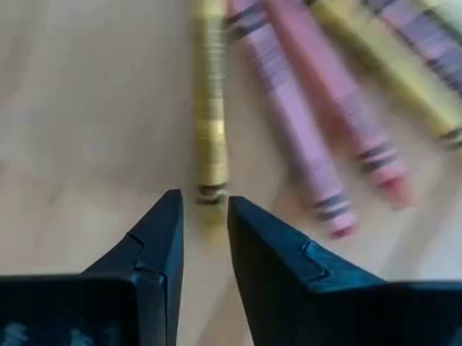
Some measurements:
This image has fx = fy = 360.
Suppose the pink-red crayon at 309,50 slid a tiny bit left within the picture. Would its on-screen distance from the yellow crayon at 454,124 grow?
yes
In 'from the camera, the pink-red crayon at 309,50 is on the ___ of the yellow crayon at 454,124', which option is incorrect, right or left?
right
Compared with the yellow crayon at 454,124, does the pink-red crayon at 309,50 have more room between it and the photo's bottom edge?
yes
